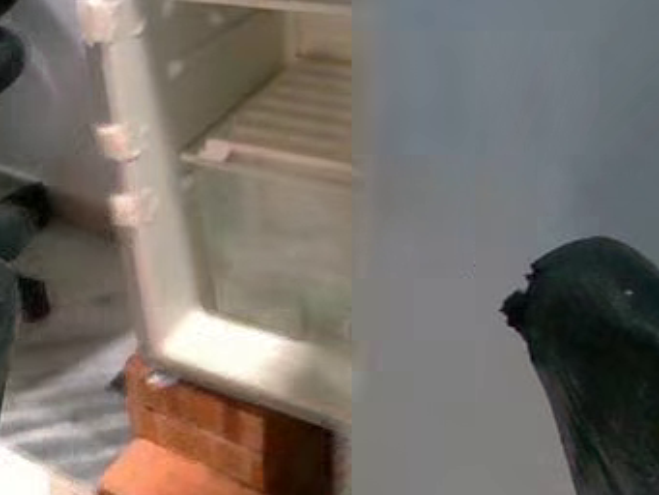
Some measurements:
Please report the distance between the lens and pixel 217,399. A rough figure will do.

Estimated at 899 mm.

how much farther is pixel 240,281 compared to pixel 617,256
A rough figure will do.

Estimated 804 mm.

Looking at this photo, is pixel 580,287 or pixel 18,490 farther from where the picture was taken?

I think pixel 18,490.

Estimate how far from the lens pixel 198,115 is. A rough figure will do.

It's about 841 mm away.

How far is pixel 625,337 from where the picture was taken? A rough figure will do.

Depth: 81 mm.

